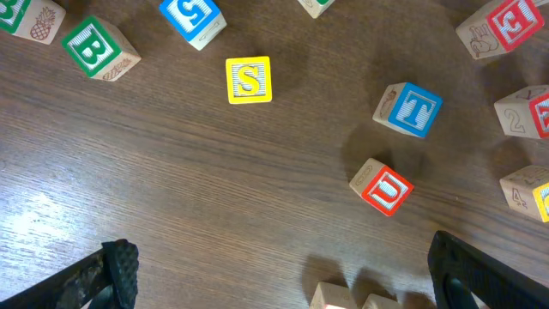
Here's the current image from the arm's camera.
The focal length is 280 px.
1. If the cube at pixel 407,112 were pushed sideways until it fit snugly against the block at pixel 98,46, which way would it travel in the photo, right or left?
Left
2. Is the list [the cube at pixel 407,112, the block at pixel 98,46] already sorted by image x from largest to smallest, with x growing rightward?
Yes
